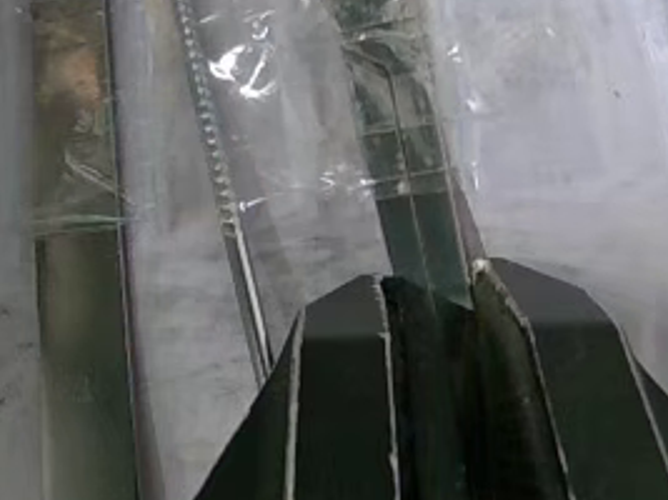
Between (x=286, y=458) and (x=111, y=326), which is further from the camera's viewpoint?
(x=111, y=326)

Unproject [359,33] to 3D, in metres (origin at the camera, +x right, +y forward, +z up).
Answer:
(0.003, 0.115, 0.025)

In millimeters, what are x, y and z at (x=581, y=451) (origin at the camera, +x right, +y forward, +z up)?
(17, 67, -14)

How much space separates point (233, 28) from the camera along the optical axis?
0.12 m

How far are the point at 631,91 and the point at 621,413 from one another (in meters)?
0.05

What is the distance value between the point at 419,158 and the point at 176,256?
0.099 ft

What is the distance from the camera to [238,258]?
113mm

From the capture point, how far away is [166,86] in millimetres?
115

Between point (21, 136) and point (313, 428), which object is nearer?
point (313, 428)

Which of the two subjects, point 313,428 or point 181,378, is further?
point 181,378

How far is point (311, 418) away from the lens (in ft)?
0.23

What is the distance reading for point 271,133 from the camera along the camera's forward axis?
0.11 m

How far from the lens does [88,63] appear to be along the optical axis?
116 millimetres

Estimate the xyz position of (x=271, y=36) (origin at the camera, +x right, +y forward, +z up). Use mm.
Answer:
(-7, 115, 25)

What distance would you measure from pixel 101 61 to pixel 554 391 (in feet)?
0.23

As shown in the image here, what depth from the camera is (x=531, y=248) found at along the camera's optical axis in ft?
0.36

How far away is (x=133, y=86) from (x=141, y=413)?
0.04m

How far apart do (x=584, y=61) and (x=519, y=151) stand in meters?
0.01

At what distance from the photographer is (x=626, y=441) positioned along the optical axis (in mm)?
68

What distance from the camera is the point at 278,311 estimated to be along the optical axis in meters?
0.11
